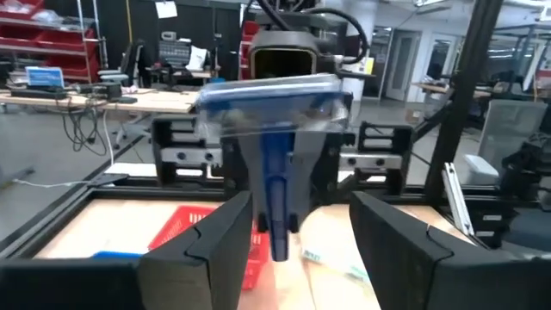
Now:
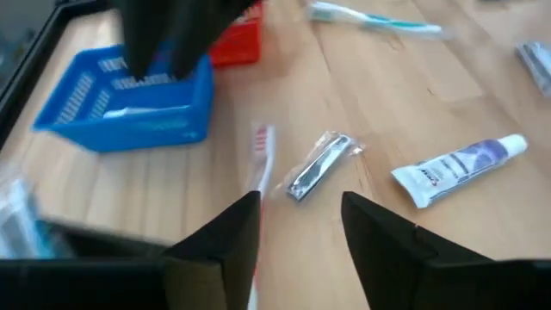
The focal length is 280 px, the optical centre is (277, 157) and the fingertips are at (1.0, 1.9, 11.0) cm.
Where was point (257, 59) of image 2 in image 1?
[255, 288]
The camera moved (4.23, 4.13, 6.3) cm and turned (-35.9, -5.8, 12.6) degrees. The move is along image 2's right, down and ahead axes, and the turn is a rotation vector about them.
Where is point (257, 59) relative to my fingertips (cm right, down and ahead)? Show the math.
Same point in image 1: (255, 288)
Lens distortion: small
With the camera's turn undone = (255, 288) rotated by (35.9, 5.8, -12.6) degrees = (293, 103)
Disparity in y = 103 − 59 = 44 px
Pixels from centre = 103 − 157 = -54 px
Depth = (focal length × move down − pixels from centre × move ahead) ÷ disparity = (280 × 4.13 − (-54) × 6.3) ÷ 44 = (1156.4 − (-340.2)) ÷ 44 = 1496.6 ÷ 44 = 34.0 cm
Right of the camera = (x − centre x) × depth ÷ focal length = (257 − 277) × 34.0 ÷ 280 = -2.4 cm
Down from the camera = (y − centre y) × depth ÷ focal length = (59 − 157) × 34.0 ÷ 280 = -11.9 cm
From the fingertips = (right, down, depth) − fingertips = (-2.4, -11.9, 34.0) − (1.0, 1.9, 11.0) = (-3.4, -13.8, 23.0) cm
Would closing now pinch that exact spot? no
